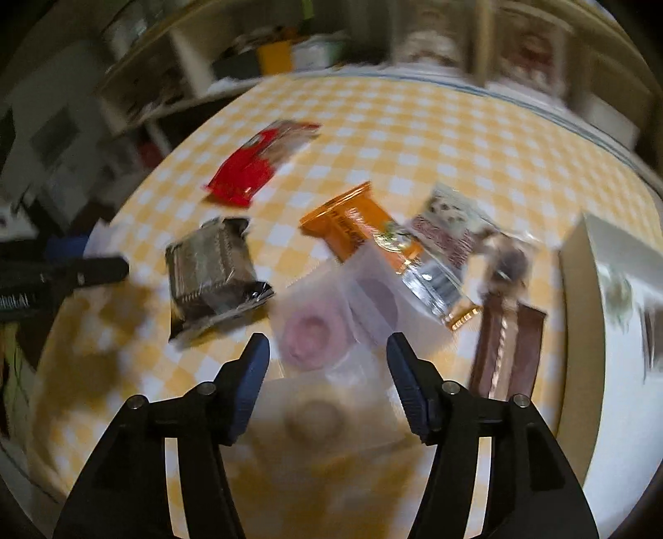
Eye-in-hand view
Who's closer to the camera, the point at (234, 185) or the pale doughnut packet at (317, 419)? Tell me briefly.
The pale doughnut packet at (317, 419).
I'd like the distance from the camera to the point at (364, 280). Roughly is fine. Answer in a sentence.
It's roughly 14 cm from the lens.
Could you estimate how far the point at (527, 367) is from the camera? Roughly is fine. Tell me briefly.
Around 11 cm.
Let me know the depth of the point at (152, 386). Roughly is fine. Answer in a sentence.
It's about 15 cm away.
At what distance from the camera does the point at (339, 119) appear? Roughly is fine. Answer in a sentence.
It's roughly 27 cm from the lens.
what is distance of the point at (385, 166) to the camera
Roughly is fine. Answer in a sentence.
The camera is 22 cm from the point at (385, 166).
